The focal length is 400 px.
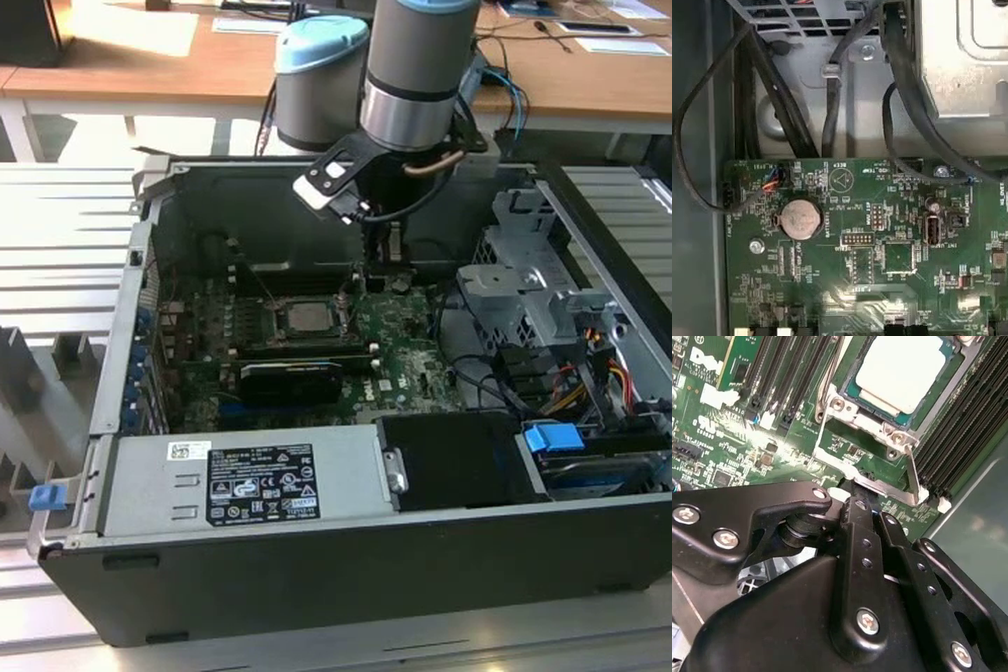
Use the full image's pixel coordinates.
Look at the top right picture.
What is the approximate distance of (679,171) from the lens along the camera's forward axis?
0.171 metres

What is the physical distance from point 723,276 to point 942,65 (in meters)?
0.155

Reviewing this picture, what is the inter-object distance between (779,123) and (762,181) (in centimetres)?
3.3

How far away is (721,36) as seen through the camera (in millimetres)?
210

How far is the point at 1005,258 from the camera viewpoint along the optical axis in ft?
0.630

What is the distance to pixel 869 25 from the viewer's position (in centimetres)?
18.1

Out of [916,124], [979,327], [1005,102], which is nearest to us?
[1005,102]

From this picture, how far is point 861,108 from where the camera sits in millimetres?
217

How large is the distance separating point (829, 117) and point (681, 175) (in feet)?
0.264

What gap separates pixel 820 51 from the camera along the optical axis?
22.3 cm

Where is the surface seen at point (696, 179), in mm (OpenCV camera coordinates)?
(-64, 5, 189)

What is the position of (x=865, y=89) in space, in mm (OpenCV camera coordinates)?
(14, -42, 217)

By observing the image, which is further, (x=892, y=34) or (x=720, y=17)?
(x=720, y=17)

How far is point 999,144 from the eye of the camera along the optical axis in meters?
0.207

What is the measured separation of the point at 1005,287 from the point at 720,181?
0.154m

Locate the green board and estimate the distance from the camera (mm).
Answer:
(867, 287), 203 mm

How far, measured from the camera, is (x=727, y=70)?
218 millimetres

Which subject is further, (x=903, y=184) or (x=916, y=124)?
(x=903, y=184)
